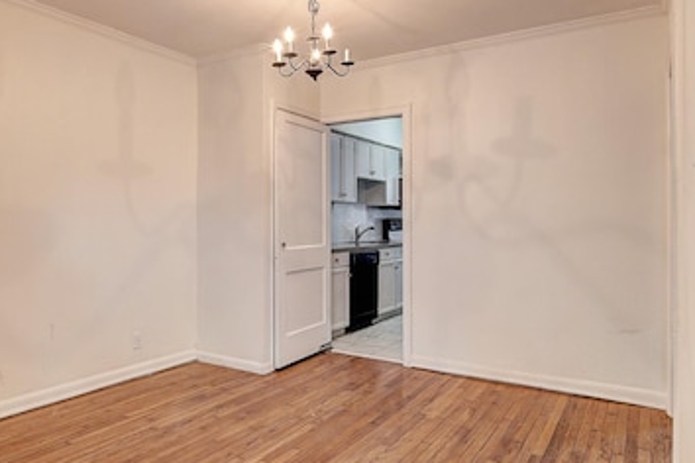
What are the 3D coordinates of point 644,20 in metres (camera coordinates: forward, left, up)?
(3.38, -1.92, 1.37)

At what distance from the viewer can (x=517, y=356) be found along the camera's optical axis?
3812 mm

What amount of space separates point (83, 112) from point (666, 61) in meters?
3.86

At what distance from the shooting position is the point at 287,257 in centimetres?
427

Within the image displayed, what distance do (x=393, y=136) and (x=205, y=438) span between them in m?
5.07

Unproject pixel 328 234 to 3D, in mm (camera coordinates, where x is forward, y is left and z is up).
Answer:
(4799, 178, -25)

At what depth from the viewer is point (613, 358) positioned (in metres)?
3.49

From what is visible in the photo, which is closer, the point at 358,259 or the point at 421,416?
the point at 421,416

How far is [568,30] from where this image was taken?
360 cm

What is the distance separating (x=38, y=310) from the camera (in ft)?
10.9

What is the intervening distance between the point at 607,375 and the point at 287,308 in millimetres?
2371

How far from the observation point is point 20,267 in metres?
3.22

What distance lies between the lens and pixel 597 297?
11.6 ft

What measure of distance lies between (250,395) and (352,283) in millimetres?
2288

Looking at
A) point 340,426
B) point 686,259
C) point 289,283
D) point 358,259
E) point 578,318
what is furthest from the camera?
point 358,259

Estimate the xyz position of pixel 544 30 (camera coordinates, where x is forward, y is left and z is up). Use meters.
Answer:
(3.66, -1.38, 1.42)

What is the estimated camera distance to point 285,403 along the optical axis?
3418 millimetres

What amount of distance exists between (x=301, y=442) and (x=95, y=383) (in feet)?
5.65

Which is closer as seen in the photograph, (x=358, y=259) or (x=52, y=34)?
(x=52, y=34)

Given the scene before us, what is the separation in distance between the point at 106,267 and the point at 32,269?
20.3 inches

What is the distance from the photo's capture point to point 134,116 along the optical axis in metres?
3.89

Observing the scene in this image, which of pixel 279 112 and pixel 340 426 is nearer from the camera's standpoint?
pixel 340 426

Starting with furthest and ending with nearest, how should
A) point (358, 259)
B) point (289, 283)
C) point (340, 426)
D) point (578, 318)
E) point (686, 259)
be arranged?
point (358, 259)
point (289, 283)
point (578, 318)
point (340, 426)
point (686, 259)
